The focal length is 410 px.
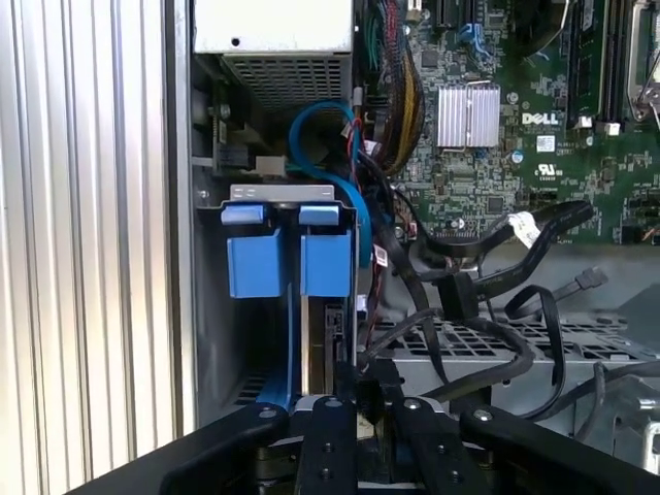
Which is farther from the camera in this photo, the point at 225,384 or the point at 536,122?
the point at 536,122

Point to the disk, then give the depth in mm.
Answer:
[326,264], 174 mm

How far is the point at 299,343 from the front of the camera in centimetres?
21.4

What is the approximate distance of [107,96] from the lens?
1.059ft

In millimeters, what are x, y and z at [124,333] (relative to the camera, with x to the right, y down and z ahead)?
(-174, 68, 340)

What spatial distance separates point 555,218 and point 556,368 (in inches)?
4.55

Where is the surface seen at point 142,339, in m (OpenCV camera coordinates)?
(-0.158, 0.073, 0.340)

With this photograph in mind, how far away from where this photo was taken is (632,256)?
0.310 meters

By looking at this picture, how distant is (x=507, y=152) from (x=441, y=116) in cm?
5.7

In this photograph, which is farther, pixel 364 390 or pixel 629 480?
pixel 364 390

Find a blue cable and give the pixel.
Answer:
(296, 138)

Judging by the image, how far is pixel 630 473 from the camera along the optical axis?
0.080m

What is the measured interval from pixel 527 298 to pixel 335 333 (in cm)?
16.1

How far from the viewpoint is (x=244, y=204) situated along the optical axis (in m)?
0.174

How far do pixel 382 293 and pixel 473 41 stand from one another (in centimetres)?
19.3

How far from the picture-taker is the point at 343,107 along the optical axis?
0.702ft

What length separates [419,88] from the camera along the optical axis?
0.221 meters

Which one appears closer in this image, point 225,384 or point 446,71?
point 225,384

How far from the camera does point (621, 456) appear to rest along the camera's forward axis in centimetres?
19.0
